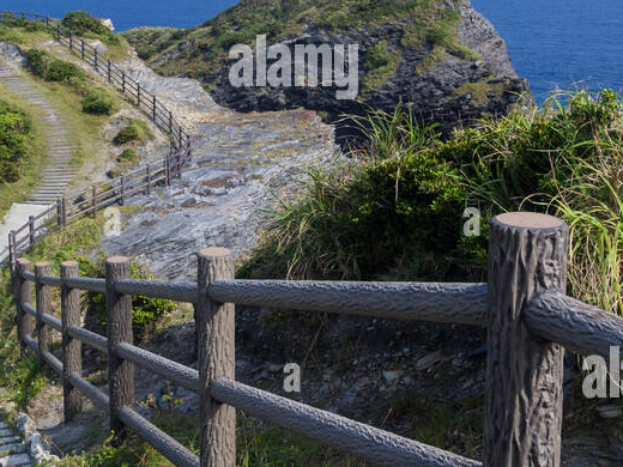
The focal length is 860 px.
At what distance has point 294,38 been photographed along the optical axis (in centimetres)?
3980

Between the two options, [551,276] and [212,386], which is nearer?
[551,276]

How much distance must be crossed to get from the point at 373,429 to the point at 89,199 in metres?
22.3

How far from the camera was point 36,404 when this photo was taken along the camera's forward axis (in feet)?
29.3

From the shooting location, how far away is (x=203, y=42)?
4746cm

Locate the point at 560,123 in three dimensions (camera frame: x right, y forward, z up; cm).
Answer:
(173, 600, 77)

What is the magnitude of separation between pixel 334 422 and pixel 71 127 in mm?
29918

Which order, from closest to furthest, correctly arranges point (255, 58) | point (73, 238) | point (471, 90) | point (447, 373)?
point (447, 373)
point (73, 238)
point (471, 90)
point (255, 58)

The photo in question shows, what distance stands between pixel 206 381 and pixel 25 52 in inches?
1481

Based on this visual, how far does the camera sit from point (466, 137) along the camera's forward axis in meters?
6.79

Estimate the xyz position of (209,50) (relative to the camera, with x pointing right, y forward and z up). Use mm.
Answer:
(-5546, 45754, 9897)

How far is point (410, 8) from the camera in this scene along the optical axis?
125 feet

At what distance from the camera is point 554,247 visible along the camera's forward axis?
83.7 inches

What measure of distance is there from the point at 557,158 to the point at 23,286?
7.81 m

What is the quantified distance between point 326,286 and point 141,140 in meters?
28.6

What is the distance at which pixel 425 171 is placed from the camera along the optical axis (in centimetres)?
665

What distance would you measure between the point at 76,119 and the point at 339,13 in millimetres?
13898

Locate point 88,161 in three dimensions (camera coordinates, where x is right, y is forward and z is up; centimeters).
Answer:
(-757, 2902, 249)

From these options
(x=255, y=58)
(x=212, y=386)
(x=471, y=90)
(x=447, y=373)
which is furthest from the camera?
(x=255, y=58)

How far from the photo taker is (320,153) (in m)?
23.2

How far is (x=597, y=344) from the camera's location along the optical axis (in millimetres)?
1925

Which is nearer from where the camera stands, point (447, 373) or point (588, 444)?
point (588, 444)
